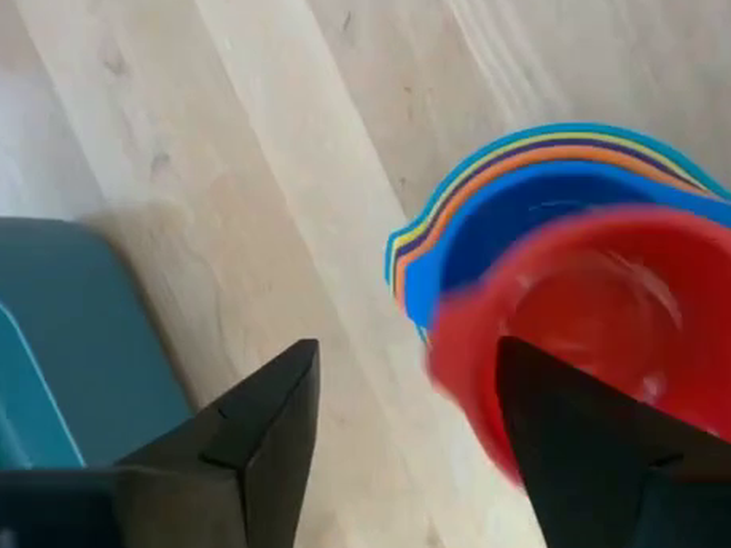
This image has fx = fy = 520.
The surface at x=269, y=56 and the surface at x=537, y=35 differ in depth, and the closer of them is the surface at x=537, y=35.
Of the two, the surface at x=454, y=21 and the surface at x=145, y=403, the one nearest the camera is the surface at x=454, y=21.
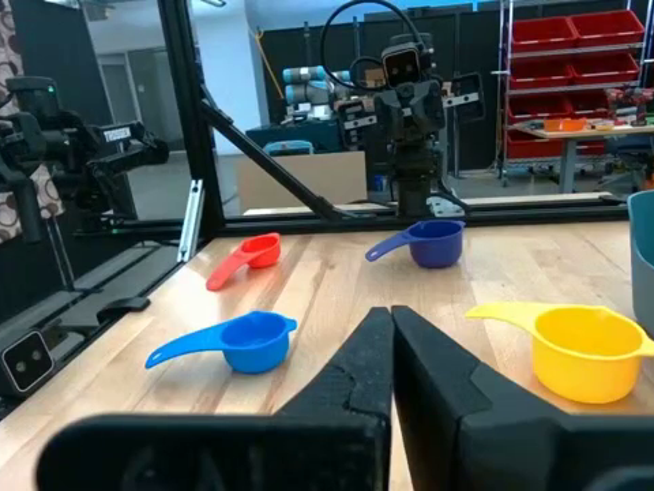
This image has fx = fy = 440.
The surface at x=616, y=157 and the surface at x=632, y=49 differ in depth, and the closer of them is the surface at x=616, y=157.
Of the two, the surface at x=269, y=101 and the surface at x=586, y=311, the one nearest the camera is the surface at x=586, y=311.
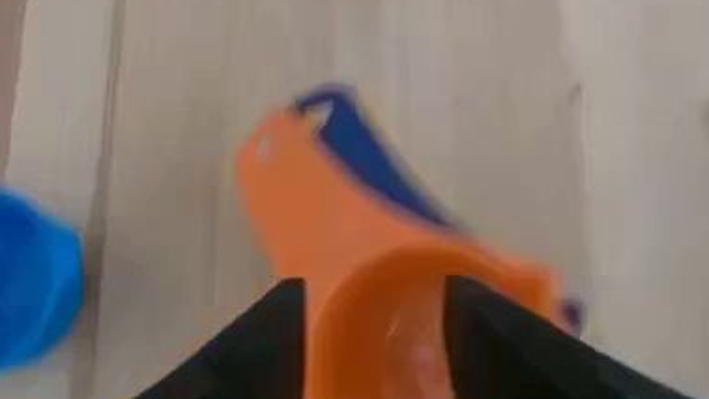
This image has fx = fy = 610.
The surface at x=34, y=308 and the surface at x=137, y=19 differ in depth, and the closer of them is the surface at x=34, y=308.
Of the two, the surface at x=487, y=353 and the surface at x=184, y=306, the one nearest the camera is the surface at x=487, y=353.
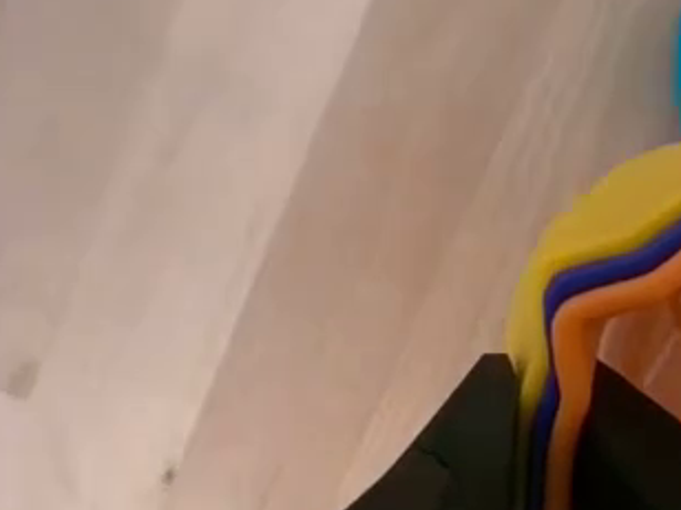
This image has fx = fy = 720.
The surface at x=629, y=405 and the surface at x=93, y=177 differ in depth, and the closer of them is the surface at x=629, y=405.
